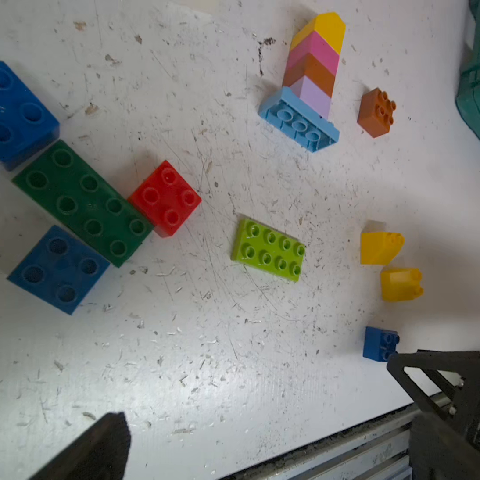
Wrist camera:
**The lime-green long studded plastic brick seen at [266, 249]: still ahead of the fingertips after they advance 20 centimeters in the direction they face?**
No

